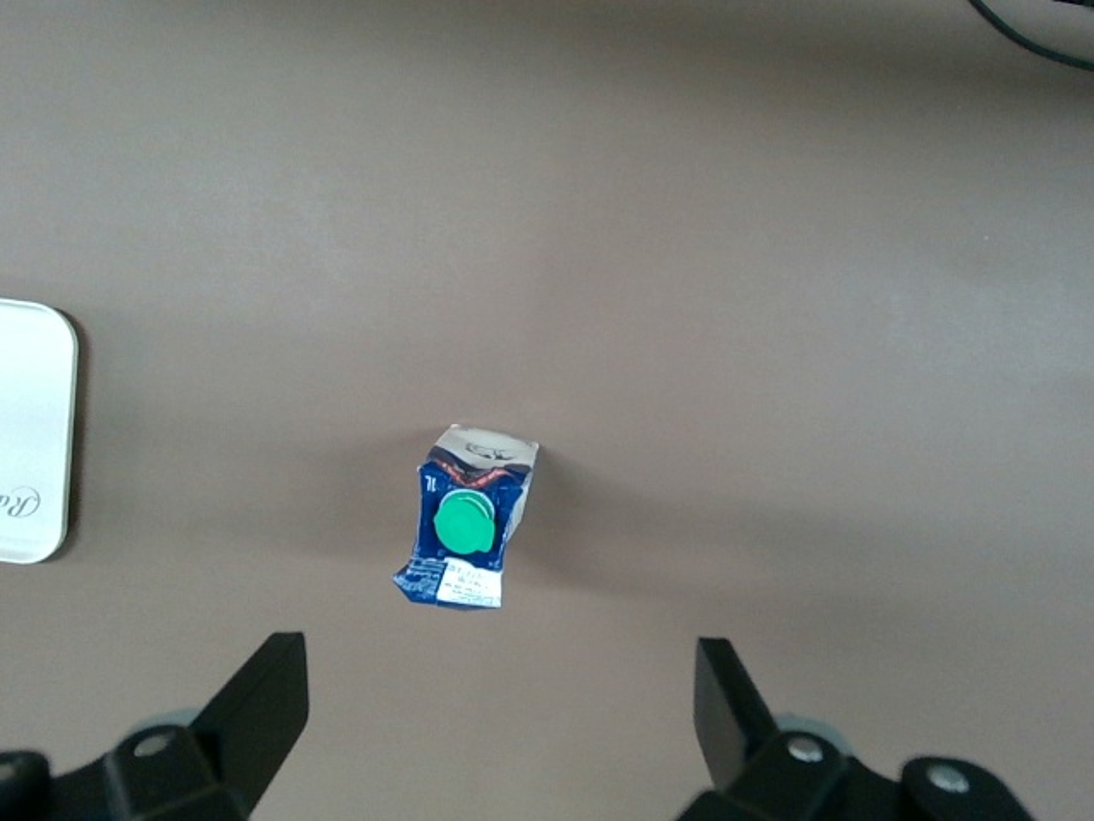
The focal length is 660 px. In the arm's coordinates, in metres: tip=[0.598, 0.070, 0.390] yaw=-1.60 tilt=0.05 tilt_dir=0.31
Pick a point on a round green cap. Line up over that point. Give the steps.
Round green cap: at (465, 517)
Where the gripper would land: (542, 453)
Gap right in the image ≈ -0.036 m
Gap up in the image ≈ -0.007 m
Image right, in the arm's axes = (cos(yaw), sin(yaw)) = (cos(-1.60), sin(-1.60)) = (-0.029, -1.000)
Image up, in the arm's axes = (-sin(yaw), cos(yaw)) = (1.000, -0.029)
Move = gap right × image right + gap up × image up = -0.036 × (-0.029, -1.000) + (-0.007) × (1.000, -0.029) = (-0.006, 0.036) m
Goal = tip + move = (0.598, 0.070) + (-0.006, 0.036) = (0.592, 0.106) m
Distance to move = √((-0.006)² + 0.036²) = 0.036 m
Lined up before moving (within 0.02 m)? 0.036 ≥ 0.02, so no
